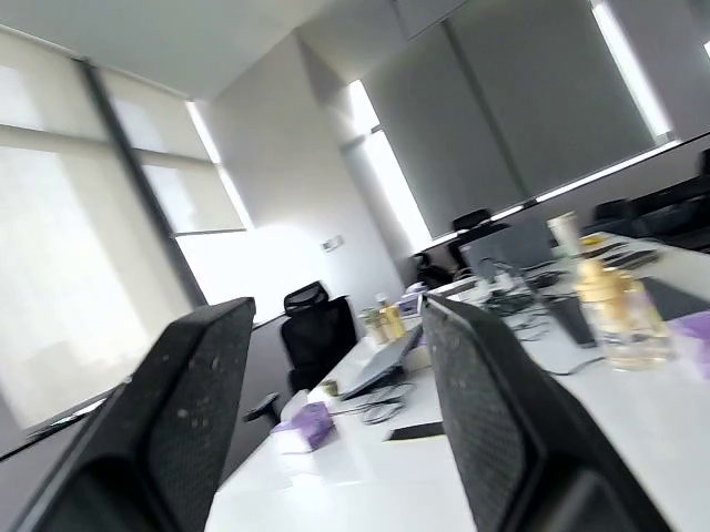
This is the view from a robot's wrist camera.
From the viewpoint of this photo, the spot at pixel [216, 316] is 8.0 centimetres away.
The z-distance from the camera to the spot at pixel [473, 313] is 7.9 centimetres.
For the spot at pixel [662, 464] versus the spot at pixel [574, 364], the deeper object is the spot at pixel [574, 364].
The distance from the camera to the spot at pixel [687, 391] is 44.7 centimetres.
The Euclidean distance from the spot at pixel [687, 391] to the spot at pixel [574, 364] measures 18.7 centimetres.
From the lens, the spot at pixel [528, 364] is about 6.4 centimetres away.
